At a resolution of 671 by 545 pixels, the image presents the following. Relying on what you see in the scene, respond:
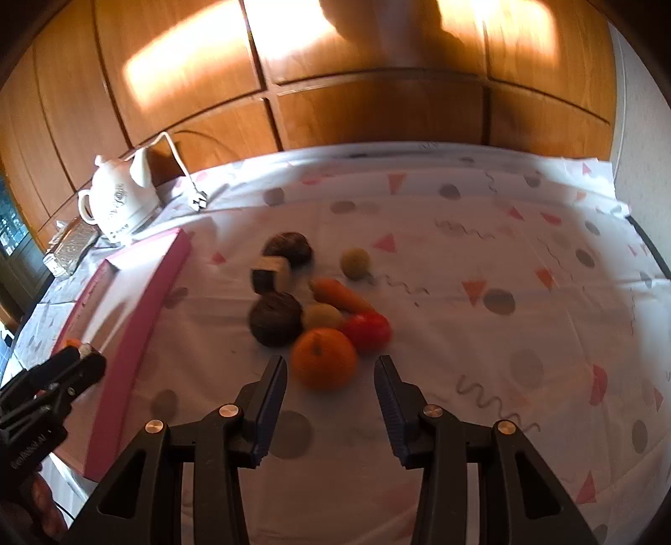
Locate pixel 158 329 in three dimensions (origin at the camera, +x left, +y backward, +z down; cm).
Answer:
(16.9, -21.3, 3.6)

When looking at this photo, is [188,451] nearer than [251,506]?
Yes

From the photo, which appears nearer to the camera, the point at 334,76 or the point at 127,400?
the point at 127,400

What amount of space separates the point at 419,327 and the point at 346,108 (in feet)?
1.294

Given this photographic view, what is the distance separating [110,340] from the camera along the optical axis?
21.3 cm

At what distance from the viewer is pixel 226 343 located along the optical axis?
0.194 meters

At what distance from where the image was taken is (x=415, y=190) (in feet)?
0.978

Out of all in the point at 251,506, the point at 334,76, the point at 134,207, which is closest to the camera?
the point at 251,506

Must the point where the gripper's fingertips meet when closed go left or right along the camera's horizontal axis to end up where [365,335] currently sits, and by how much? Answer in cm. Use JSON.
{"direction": "right", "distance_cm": 2.2}

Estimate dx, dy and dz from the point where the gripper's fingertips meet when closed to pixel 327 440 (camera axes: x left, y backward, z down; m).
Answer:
(0.002, -0.005, 0.051)

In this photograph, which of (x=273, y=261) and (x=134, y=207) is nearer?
(x=273, y=261)

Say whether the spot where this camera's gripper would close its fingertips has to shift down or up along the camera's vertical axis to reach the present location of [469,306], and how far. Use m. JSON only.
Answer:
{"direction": "up", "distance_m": 0.026}

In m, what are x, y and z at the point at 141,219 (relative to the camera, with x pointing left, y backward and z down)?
(0.381, -0.407, -0.149)

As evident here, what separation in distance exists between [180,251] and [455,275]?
0.304 meters

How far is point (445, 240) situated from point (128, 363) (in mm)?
324

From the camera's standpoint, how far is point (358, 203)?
30.2 cm

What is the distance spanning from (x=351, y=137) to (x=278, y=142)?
0.141 meters

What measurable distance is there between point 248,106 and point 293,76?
102 mm

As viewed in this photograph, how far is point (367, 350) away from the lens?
6.51 inches

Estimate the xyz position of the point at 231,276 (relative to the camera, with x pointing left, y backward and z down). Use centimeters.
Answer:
(10.0, -25.0, -1.6)

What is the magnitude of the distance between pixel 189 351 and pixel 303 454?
0.128 m

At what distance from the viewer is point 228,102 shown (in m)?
0.365

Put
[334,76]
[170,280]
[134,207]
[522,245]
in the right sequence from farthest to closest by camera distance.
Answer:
[134,207], [334,76], [170,280], [522,245]

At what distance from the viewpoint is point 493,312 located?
17.4 centimetres

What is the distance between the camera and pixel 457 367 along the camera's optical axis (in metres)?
0.152

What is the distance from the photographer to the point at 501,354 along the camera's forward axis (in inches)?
5.87

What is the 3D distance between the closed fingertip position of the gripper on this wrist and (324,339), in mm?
19
